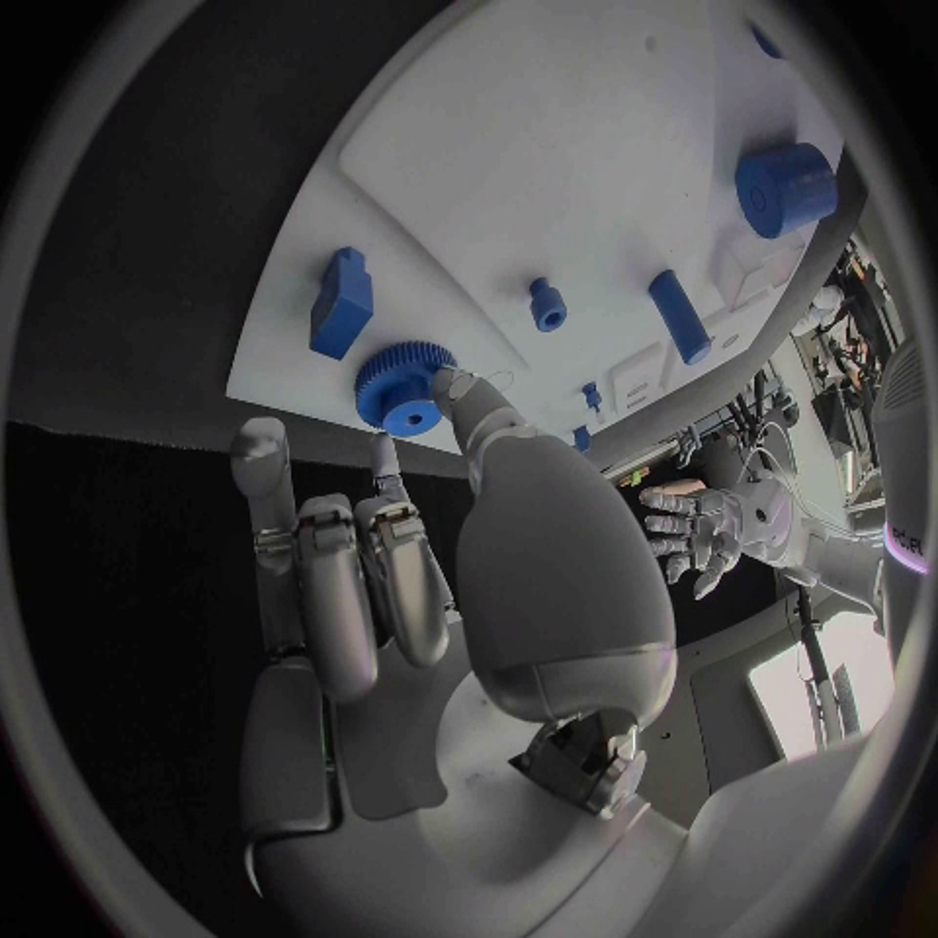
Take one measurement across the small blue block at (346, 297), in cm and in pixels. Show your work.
Real size ~ 3.1 cm
Endpoints: (328, 355), (360, 253)
Size in the image = sqrt((360 - 328)**2 + (355 - 253)**2) = 107 px
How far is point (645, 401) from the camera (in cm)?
28.6
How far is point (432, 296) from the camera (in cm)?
10.2
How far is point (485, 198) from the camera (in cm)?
6.0
